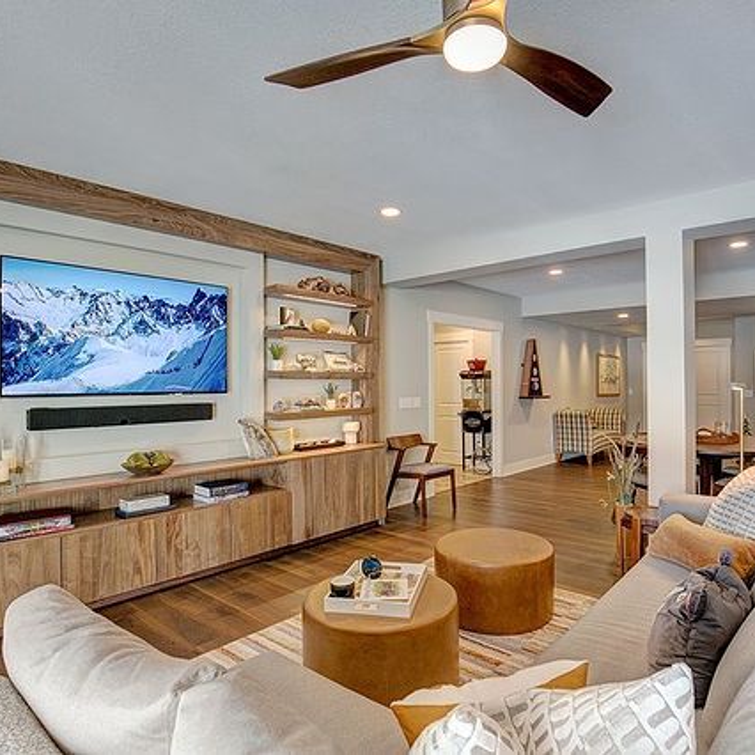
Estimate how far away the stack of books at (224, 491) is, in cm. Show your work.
Edges: (192, 494), (250, 488)
True size ≈ 40.4 cm
Apparent size = √((250 − 192)² + (494 − 488)²) = 58 px
Focal length ≈ 540 px
Depth = focal length × true size / apparent size = 540 × 40.4 / 58 = 376.1 cm
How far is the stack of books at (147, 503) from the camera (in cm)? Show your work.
Edges: (115, 509), (172, 499)
True size ≈ 35.3 cm
Apparent size = √((172 − 115)² + (509 − 499)²) = 58 px
Depth = focal length × true size / apparent size = 540 × 35.3 / 58 = 328.7 cm
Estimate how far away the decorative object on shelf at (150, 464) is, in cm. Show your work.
Edges: (121, 465), (174, 461)
True size ≈ 33.5 cm
Apparent size = √((174 − 121)² + (465 − 461)²) = 53 px
Depth = focal length × true size / apparent size = 540 × 33.5 / 53 = 341.3 cm
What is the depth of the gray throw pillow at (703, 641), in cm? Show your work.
Edges: (724, 561), (696, 708)
True size ≈ 38.3 cm
Apparent size = √((724 − 696)² + (708 − 561)²) = 150 px
Depth = focal length × true size / apparent size = 540 × 38.3 / 150 = 137.9 cm
